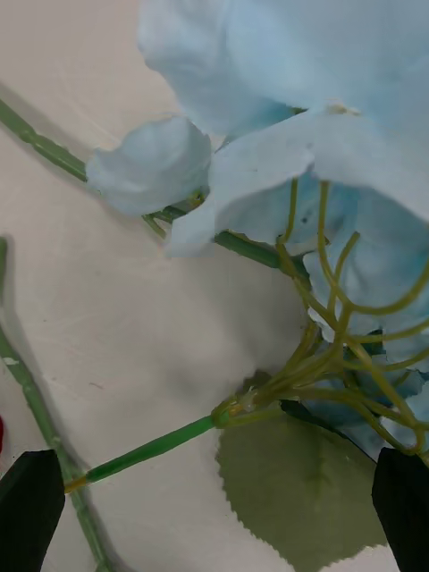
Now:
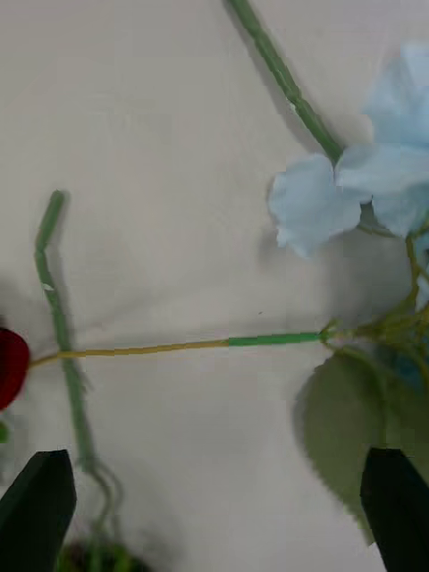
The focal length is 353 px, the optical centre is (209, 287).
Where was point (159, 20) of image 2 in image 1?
out of view
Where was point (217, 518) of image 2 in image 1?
out of view
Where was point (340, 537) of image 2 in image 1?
out of view
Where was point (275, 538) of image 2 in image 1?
out of view
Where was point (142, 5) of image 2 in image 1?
out of view
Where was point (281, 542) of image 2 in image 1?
out of view
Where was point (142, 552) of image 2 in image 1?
out of view
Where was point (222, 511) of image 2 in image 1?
out of view
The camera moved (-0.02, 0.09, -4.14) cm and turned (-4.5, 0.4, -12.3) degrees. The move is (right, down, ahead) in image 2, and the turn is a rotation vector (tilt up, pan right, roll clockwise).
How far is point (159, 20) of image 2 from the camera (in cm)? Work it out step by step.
Same point in image 1: out of view, so can't triangulate
Depth ≈ 14.7 cm
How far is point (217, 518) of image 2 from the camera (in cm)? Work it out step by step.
Same point in image 1: out of view, so can't triangulate
Depth ≈ 22.2 cm
